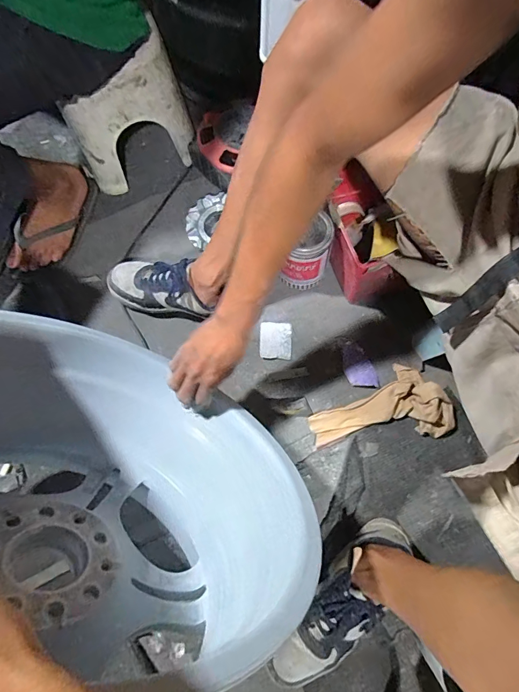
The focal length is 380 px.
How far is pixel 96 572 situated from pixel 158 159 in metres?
0.759

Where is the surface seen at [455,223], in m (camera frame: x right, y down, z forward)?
(0.230, -0.144, 0.433)

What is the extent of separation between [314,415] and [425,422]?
0.615ft

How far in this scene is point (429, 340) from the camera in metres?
0.661

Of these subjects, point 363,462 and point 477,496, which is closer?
point 477,496

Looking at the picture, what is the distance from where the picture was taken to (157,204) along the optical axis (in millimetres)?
805

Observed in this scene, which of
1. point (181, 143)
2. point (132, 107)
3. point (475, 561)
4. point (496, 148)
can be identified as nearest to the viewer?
point (496, 148)

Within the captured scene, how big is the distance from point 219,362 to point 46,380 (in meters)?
0.237

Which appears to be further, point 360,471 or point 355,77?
point 360,471

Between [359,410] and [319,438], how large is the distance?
84mm

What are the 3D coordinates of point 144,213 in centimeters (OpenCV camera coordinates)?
(-23.8, -27.7, 79.9)

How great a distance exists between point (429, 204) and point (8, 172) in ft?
2.046

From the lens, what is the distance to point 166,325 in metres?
0.725

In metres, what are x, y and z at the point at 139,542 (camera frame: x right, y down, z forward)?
(-0.187, 0.308, 0.610)

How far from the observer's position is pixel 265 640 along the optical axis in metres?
0.250

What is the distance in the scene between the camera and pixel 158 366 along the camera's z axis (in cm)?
58.6

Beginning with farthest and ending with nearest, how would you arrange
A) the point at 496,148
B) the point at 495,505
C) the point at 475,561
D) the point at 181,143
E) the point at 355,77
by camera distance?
the point at 181,143 > the point at 475,561 > the point at 495,505 > the point at 496,148 > the point at 355,77

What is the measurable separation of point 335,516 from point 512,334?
1.243 feet

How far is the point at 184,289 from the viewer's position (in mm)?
650

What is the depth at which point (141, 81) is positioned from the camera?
2.118 feet

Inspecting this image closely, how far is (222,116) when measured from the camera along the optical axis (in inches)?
29.40

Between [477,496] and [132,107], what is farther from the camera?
[132,107]

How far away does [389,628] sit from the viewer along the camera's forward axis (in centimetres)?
56.7
